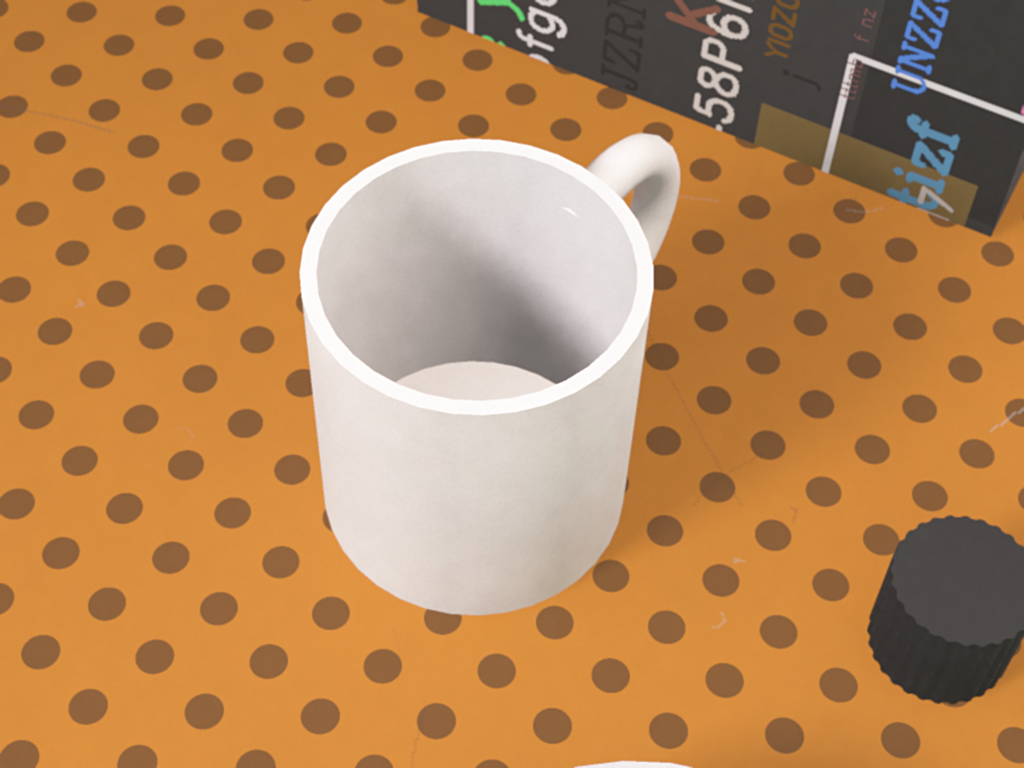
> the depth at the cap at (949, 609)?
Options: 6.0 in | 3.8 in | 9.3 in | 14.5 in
14.5 in
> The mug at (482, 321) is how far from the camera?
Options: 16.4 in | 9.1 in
16.4 in
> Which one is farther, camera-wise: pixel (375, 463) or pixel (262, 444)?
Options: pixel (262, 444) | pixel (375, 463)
pixel (262, 444)
